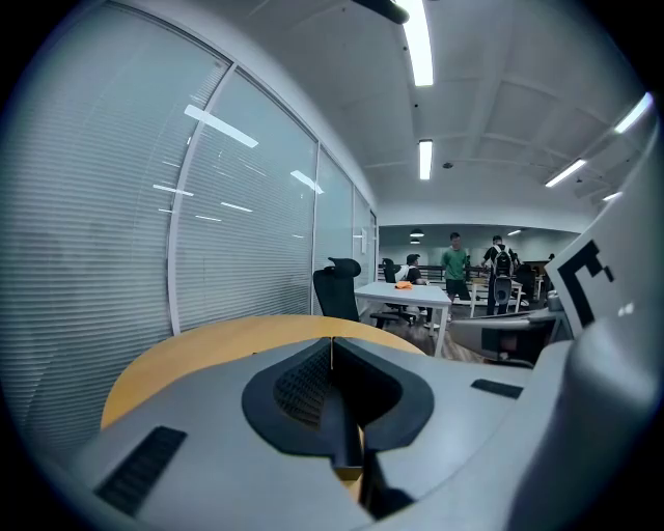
| estimated depth of pixel x=434, y=302 | 119.0 centimetres |
| pixel x=242, y=172 depth value | 73.3 centimetres |
| direct distance pixel x=313, y=247–pixel x=348, y=331 | 87.7 centimetres |
| true distance pixel x=252, y=228 to pixel x=379, y=316 | 109.8 centimetres |
| true distance pixel x=215, y=343 to pixel x=434, y=302 | 149.5 centimetres |
